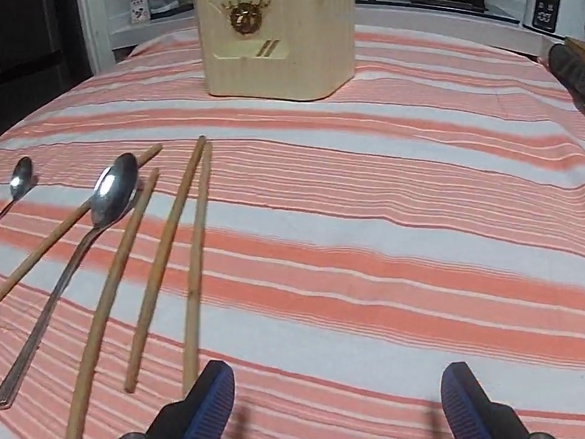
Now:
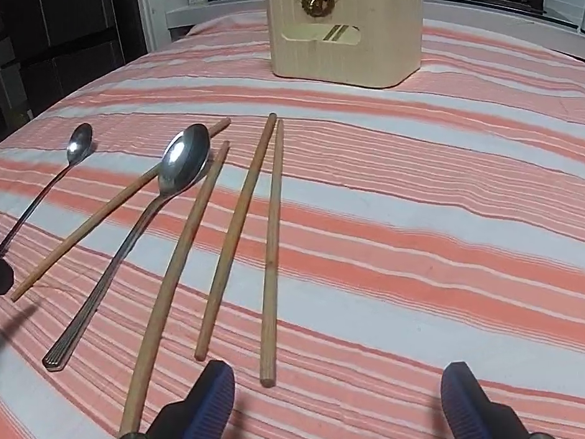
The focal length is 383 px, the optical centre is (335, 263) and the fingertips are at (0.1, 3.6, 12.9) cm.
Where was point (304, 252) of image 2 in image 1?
[227, 278]
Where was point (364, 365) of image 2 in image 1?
[281, 389]
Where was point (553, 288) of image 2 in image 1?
[484, 295]
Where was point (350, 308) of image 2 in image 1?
[270, 332]
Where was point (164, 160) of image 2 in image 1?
[96, 192]
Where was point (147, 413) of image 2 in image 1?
out of view
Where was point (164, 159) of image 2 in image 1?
[96, 191]
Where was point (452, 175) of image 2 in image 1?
[379, 185]
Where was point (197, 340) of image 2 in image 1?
[126, 373]
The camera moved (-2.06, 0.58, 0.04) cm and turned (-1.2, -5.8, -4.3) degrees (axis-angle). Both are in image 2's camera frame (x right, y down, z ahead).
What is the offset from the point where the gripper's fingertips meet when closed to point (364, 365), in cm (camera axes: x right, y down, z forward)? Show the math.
In image 1: (281, 389)
Lens distortion: small
With the camera's turn undone = (281, 389) rotated by (1.2, 5.8, 4.3) degrees = (311, 376)
Disparity in x = 311 − 364 = -53 px
Pixels from centre = 311 − 335 = -24 px
Depth = (focal length × move right − pixels from centre × move ahead) / disparity = (383 × (-2.06) − (-24) × 0.04) / (-53) = (-788.98 − (-0.96)) / (-53) = -788.02 / (-53) = 14.9 cm
Right of the camera = (x − centre x) × depth / focal length = (364 − 335) × 14.9 / 383 = 1.1 cm
Down from the camera = (y − centre y) × depth / focal length = (365 − 263) × 14.9 / 383 = 4.0 cm
Offset = (right, down, depth) − fingertips = (1.1, 4.0, 14.9) − (0.1, 3.6, 12.9) = (1.0, 0.4, 2.0) cm
Would closing now pinch that exact spot? no
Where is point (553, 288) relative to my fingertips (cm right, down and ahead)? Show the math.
In image 1: (484, 295)
Lens distortion: too large to triangulate
Depth ≈ 17.2 cm
Right of the camera ≈ 11.1 cm
Down from the camera ≈ 1.3 cm
Offset = (right, down, depth) − fingertips = (11.1, 1.3, 17.2) − (0.1, 3.6, 12.9) = (11.0, -2.3, 4.3) cm
Would closing now pinch that exact spot? no
